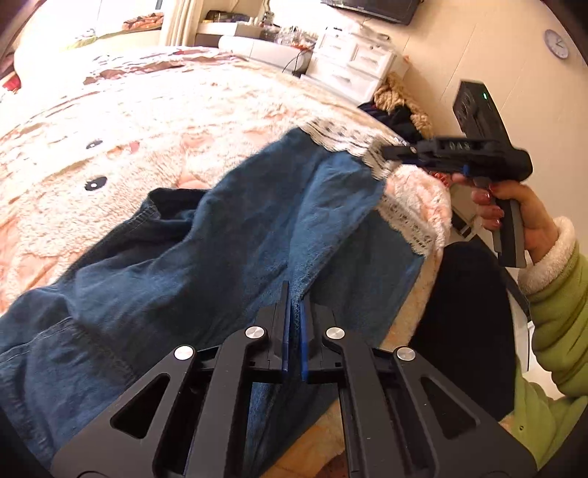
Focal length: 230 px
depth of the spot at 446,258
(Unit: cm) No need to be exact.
Around 27 centimetres
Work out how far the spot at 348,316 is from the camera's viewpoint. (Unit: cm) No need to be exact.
Around 16 centimetres
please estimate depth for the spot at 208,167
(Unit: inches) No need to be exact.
Around 9 inches
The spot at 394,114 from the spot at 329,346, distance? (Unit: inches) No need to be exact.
Around 51 inches
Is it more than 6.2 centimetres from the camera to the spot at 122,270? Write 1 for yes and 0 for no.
1
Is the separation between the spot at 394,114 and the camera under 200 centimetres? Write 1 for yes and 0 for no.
1
